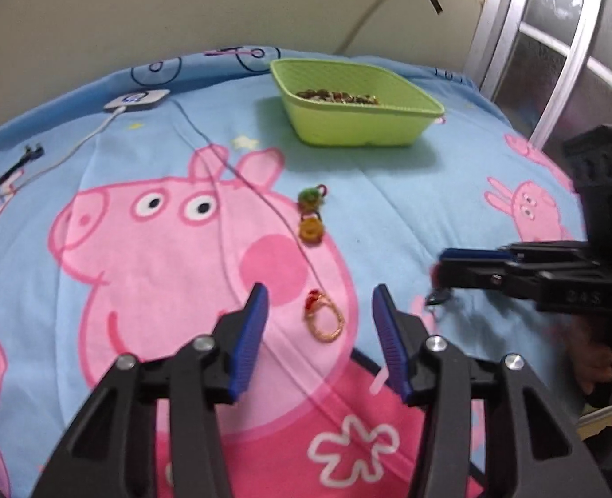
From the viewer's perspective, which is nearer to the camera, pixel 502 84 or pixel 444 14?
pixel 444 14

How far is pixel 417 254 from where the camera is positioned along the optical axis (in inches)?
7.06

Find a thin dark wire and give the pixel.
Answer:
[245,181]

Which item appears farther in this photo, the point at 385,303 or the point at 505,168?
the point at 505,168

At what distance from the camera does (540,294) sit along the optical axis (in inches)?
3.77

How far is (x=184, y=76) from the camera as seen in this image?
0.306m

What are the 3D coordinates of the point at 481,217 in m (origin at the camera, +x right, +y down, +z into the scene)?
(0.161, -0.026, 0.213)

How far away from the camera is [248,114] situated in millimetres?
279

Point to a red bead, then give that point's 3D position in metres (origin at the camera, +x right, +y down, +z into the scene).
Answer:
[323, 319], at (0.009, 0.038, 0.147)

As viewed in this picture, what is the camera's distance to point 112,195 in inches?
7.25

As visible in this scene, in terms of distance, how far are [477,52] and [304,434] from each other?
78.8 centimetres

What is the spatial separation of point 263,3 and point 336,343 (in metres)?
0.446

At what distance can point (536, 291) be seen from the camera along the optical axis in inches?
3.89

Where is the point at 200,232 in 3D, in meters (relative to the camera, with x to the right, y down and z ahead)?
(-0.070, -0.010, 0.173)

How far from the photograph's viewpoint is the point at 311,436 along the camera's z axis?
109mm

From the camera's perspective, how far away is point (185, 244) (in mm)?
166

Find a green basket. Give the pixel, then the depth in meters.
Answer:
(398,125), 0.227 meters

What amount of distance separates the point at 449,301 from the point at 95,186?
29.7 centimetres

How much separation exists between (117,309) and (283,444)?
0.118m

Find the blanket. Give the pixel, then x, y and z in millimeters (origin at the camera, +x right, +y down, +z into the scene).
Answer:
(404,213), at (77, -27, 203)
